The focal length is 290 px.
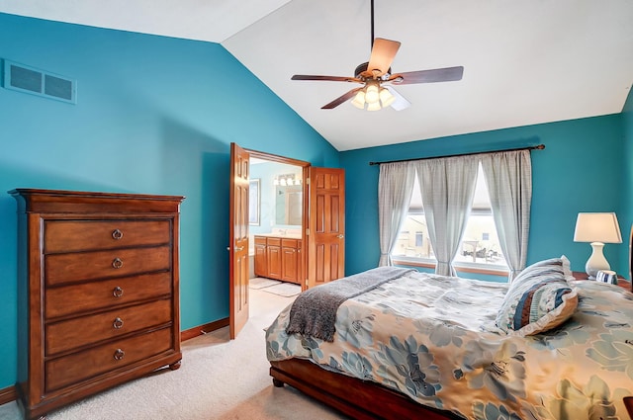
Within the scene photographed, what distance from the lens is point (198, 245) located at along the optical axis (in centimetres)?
329

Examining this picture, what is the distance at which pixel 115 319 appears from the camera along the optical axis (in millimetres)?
2152

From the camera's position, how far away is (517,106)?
11.5ft

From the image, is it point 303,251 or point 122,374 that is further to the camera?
point 303,251

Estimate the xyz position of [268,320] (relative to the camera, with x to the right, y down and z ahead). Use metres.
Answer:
(-0.61, 1.40, 3.68)

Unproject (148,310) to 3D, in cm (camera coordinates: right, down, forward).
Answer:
(-135, 81, 234)

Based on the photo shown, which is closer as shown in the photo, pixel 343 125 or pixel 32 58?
pixel 32 58

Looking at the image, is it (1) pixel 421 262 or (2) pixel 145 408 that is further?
(1) pixel 421 262

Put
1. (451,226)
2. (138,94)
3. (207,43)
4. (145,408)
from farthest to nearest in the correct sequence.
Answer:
(451,226) → (207,43) → (138,94) → (145,408)

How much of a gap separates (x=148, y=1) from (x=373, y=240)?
14.0ft

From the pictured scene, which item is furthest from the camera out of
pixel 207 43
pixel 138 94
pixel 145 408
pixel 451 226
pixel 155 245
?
pixel 451 226

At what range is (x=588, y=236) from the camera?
2.57m

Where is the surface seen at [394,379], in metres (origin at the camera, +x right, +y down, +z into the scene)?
(0.45, 0.98, 1.68)

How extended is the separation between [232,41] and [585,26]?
3362 mm

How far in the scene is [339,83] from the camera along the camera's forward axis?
365 cm

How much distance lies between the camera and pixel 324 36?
3035mm

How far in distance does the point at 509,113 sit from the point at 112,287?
4573mm

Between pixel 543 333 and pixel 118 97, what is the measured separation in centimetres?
358

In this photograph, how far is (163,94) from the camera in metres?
2.99

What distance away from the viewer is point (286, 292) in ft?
16.3

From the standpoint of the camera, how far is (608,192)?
336 centimetres

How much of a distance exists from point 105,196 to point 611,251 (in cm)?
504

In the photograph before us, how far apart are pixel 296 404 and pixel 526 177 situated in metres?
3.79
